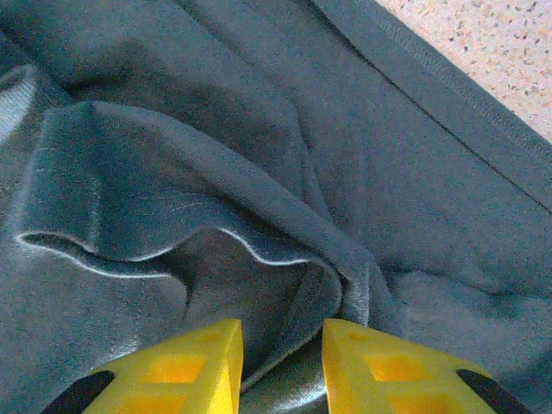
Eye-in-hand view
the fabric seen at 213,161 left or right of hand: left
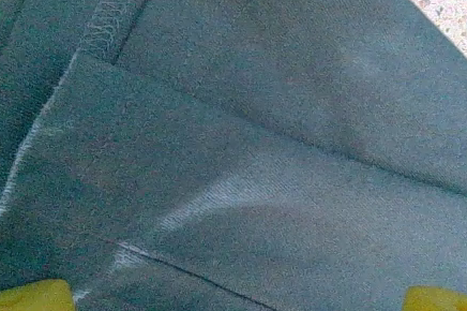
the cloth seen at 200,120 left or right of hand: left
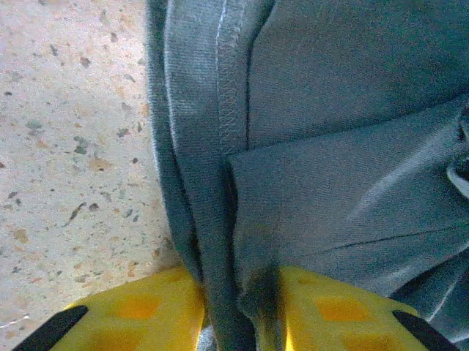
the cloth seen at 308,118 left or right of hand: right
